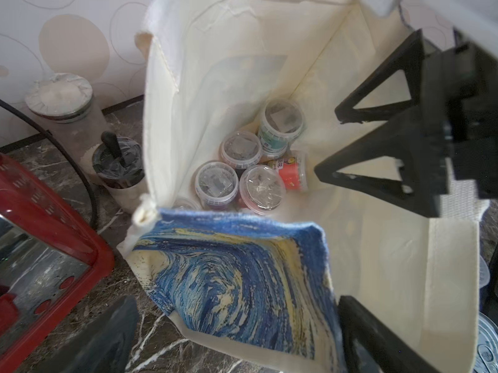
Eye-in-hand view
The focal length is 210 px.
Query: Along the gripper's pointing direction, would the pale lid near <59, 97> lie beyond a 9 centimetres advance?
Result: Yes
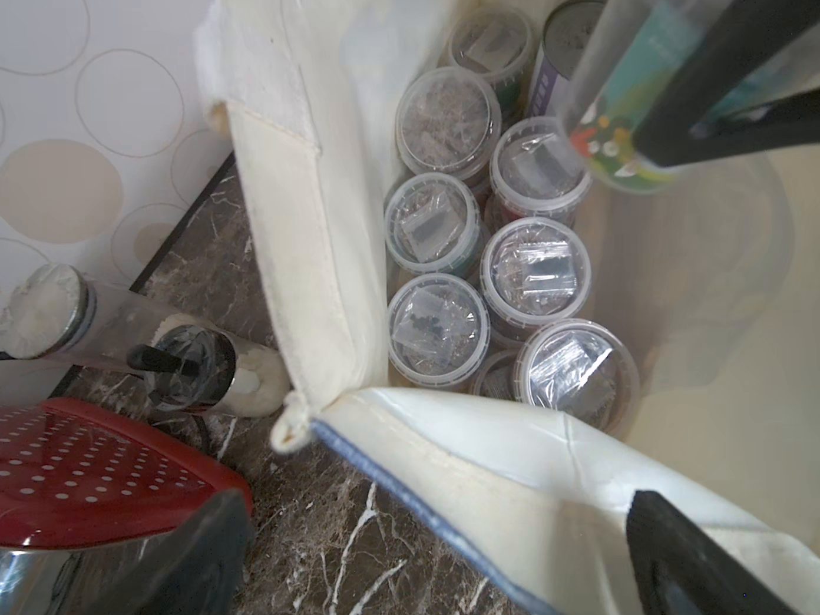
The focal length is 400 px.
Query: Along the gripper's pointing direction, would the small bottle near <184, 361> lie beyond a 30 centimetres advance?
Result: No
